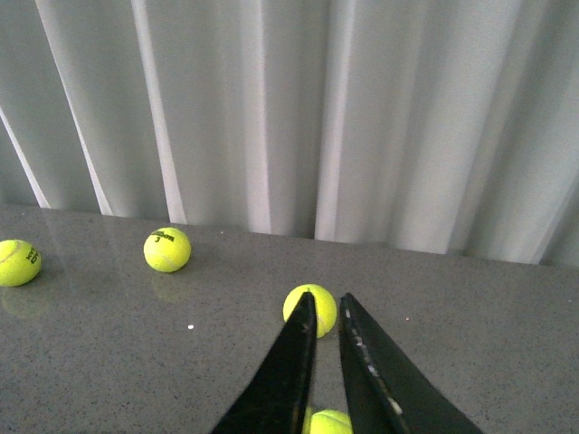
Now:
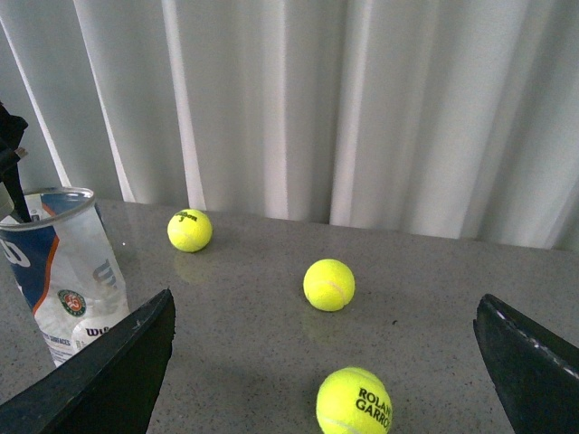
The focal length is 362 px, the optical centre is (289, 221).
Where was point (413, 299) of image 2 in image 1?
[398, 323]
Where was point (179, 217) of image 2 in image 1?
[155, 237]
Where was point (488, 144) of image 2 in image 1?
[476, 159]
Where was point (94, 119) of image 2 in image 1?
[66, 130]
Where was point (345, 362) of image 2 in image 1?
[325, 396]
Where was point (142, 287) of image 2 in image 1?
[116, 313]
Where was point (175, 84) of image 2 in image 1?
[150, 96]
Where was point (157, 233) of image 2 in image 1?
[135, 251]
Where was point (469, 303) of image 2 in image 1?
[455, 326]
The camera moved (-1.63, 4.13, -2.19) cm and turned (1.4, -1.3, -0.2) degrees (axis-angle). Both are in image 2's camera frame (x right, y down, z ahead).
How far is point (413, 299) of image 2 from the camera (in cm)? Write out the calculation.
In image 1: (398, 323)
Lens distortion: small
Without the rotation = (398, 323) rotated by (-1.4, 1.3, 0.2) degrees = (407, 334)
Shift in y = 334 − 299 = 35 px
Pixels from centre = 334 − 221 = 113 px
Depth = (focal length × move down − pixels from centre × move ahead) ÷ shift = (362 × 4.13 − 113 × (-2.19)) ÷ 35 = (1495.06 − (-247.47)) ÷ 35 = 1742.53 ÷ 35 = 49.8 cm
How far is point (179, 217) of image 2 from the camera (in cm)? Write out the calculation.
In image 1: (155, 237)
Lens distortion: small
Without the rotation = (155, 237) rotated by (-1.4, 1.3, 0.2) degrees = (164, 245)
Shift in y = 245 − 217 = 28 px
Pixels from centre = 245 − 221 = 24 px
Depth = (focal length × move down − pixels from centre × move ahead) ÷ shift = (362 × 4.13 − 24 × (-2.19)) ÷ 28 = (1495.06 − (-52.56)) ÷ 28 = 1547.62 ÷ 28 = 55.3 cm
